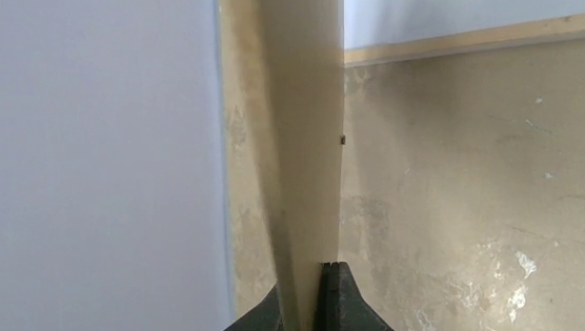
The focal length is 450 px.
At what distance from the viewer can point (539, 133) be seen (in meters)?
0.402

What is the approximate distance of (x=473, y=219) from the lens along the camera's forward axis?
1.459 ft

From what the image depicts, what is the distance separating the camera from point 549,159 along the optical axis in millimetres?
395

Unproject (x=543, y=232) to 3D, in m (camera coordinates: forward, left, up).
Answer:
(0.397, -0.236, -0.063)

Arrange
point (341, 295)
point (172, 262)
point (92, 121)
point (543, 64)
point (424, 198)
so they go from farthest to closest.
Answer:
point (172, 262)
point (92, 121)
point (424, 198)
point (543, 64)
point (341, 295)

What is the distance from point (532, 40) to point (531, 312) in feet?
0.847

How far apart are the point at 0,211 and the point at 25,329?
0.139m

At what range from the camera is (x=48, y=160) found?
1.902 feet

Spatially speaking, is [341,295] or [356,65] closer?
[341,295]

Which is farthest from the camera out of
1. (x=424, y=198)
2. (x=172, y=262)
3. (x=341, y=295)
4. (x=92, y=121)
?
(x=172, y=262)

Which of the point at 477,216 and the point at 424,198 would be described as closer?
the point at 477,216

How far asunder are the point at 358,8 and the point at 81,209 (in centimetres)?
42.5

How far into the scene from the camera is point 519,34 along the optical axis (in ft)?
1.365

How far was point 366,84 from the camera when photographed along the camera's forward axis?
21.28 inches

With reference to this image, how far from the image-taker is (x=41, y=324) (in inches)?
21.90

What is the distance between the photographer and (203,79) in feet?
2.445

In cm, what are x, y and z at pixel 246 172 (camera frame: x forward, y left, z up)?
(69.2, 6.6, -1.2)

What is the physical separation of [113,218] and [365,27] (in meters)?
0.409

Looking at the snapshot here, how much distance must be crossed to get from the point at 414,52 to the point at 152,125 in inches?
15.17

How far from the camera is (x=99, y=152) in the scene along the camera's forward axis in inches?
24.47

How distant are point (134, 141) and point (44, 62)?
0.455 feet

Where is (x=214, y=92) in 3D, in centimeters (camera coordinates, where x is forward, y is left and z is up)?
(75.4, 12.2, 11.5)

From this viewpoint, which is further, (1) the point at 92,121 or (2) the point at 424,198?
(1) the point at 92,121
